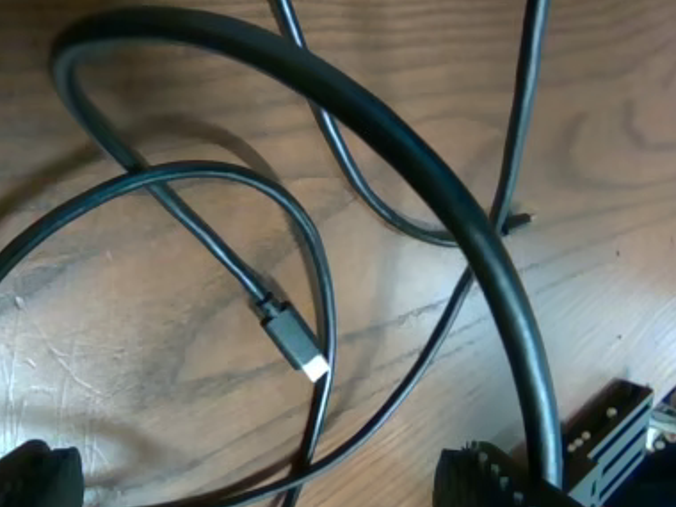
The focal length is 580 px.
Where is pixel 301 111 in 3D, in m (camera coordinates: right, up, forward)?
(-0.012, 0.045, 0.186)

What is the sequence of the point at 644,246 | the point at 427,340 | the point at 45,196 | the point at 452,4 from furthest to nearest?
1. the point at 644,246
2. the point at 427,340
3. the point at 452,4
4. the point at 45,196

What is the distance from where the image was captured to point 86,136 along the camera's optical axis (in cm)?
13.7

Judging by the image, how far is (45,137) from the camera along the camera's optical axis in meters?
0.130

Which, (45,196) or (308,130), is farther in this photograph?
(308,130)

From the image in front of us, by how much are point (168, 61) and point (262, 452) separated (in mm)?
135

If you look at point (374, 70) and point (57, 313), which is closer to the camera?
point (57, 313)

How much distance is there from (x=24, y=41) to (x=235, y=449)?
140 millimetres

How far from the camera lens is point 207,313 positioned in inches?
6.86

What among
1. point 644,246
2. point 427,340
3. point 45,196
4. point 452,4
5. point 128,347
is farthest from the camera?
point 644,246

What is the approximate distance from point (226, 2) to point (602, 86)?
0.243 meters

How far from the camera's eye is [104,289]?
0.486 feet

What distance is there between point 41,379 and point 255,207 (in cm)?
8.0

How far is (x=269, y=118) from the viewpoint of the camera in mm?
176

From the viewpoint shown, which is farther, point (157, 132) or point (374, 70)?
point (374, 70)

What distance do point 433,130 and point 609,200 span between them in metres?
0.183

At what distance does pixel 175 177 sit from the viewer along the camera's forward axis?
15.0 centimetres

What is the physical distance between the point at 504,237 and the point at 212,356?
0.168 metres

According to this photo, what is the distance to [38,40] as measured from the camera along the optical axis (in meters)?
0.125

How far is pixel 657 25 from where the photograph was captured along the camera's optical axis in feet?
1.193

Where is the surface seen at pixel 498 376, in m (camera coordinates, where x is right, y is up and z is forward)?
(0.084, -0.066, 0.319)

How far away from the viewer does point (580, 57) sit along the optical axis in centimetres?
30.7

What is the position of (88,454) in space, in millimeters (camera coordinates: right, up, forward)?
(-71, -57, 154)
